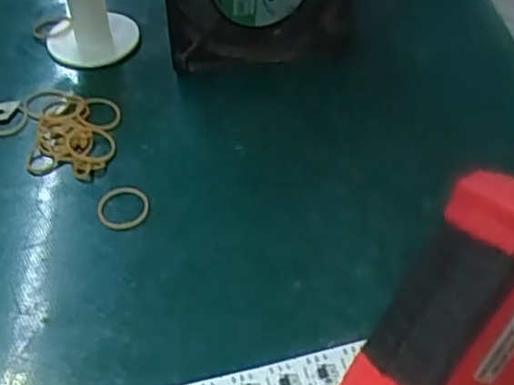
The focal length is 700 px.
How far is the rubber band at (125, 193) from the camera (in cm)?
39.9
